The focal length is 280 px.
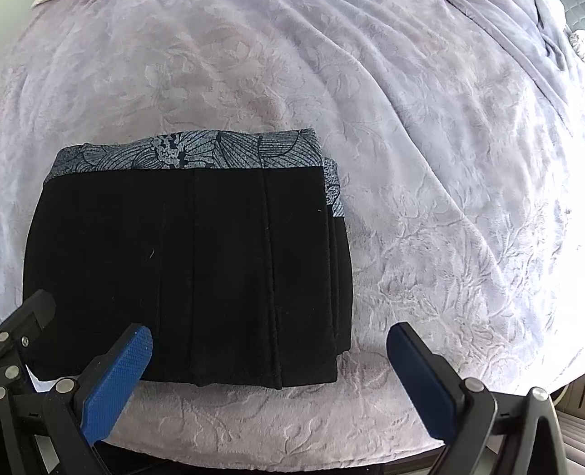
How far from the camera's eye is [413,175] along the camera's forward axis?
24.7 centimetres

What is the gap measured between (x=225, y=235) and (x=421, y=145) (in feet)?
0.707

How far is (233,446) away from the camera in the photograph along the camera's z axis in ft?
0.577

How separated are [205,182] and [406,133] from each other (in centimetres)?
20.5

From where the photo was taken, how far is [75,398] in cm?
5.3

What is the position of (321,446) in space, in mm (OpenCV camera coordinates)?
(28, 170, 181)

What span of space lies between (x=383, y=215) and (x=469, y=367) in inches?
6.70

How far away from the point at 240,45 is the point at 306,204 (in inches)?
9.06

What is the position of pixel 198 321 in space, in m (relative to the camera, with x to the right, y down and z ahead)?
(-0.060, 0.054, 0.167)

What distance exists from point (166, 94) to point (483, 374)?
17.13 inches

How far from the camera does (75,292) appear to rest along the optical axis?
157 mm

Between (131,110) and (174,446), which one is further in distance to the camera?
(131,110)

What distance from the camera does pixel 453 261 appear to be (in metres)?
0.230

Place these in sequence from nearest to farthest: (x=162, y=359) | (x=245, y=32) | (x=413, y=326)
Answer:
(x=162, y=359)
(x=413, y=326)
(x=245, y=32)

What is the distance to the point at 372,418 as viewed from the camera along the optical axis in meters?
0.189

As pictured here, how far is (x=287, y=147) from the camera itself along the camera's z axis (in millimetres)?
188

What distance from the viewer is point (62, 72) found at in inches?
9.89

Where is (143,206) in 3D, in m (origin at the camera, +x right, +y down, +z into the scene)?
(-0.105, -0.023, 0.179)

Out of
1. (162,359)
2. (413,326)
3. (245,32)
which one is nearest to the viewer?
(162,359)

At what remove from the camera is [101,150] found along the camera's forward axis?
7.11 inches

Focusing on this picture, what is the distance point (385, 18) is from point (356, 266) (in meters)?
0.367

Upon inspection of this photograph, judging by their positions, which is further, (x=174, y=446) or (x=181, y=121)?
(x=181, y=121)

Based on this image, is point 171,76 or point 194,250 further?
point 171,76
